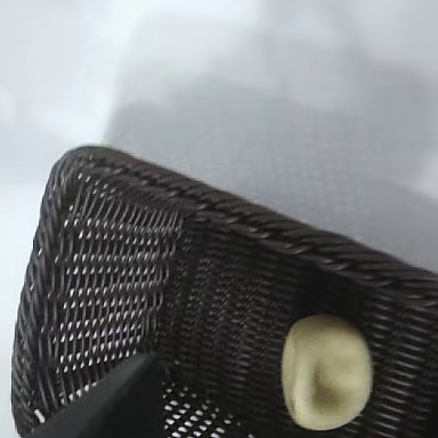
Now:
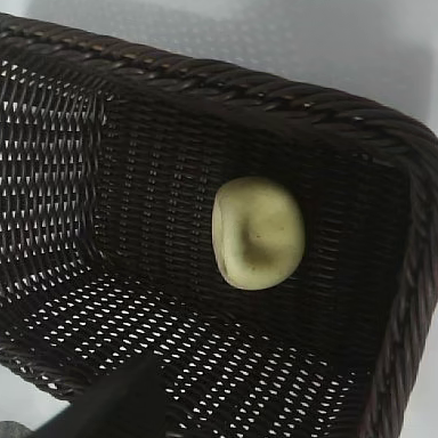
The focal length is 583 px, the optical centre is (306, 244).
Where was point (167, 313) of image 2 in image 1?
[223, 433]
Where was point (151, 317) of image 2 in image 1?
out of view
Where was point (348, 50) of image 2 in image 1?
[429, 204]
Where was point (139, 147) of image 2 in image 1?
[212, 265]
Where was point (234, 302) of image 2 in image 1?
[291, 429]
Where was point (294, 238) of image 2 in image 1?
[362, 382]
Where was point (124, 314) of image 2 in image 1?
[182, 432]
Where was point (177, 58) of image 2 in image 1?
[294, 225]
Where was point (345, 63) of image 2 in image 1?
[425, 215]
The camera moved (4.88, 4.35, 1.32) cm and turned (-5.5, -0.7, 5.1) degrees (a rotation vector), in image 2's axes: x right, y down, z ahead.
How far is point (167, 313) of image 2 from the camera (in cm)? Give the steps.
Same point in image 1: (223, 433)
Lens distortion: small
Without the rotation = (223, 433) rotated by (5.5, 0.7, -5.1) degrees = (247, 379)
Disparity in x = 247 − 167 = 80 px
Pixels from centre = 247 − 306 = -59 px
Depth = (focal length × move right − pixels from centre × move ahead) / disparity = (583 × 4.88 − (-59) × 1.32) / 80 = (2845.04 − (-77.88)) / 80 = 2922.92 / 80 = 36.5 cm
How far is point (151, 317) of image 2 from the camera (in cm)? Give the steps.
Same point in image 1: out of view, so can't triangulate
Depth by eye ≈ 36.1 cm
